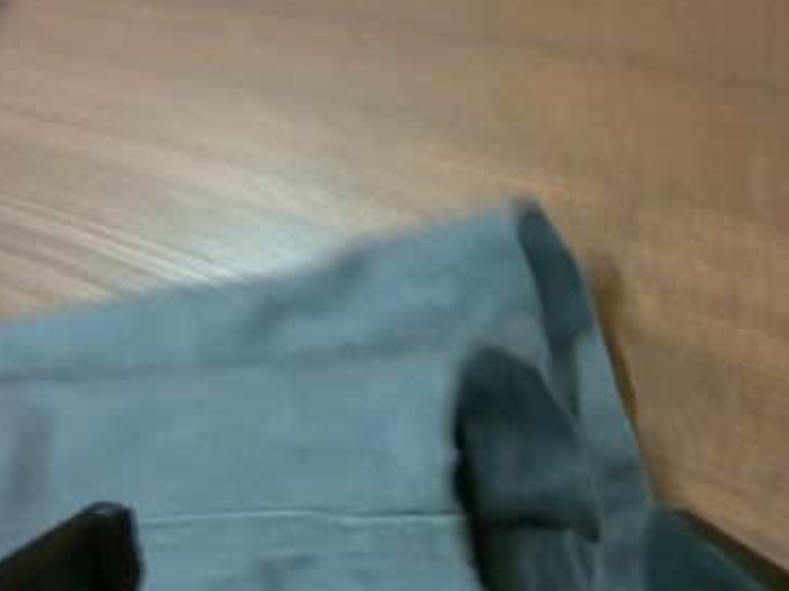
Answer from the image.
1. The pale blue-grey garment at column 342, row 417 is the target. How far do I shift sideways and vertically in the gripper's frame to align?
1.6 centimeters to the left and 5.9 centimeters down
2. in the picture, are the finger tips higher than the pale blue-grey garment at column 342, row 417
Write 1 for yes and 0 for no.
0
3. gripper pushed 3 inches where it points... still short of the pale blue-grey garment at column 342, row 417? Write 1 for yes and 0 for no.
1
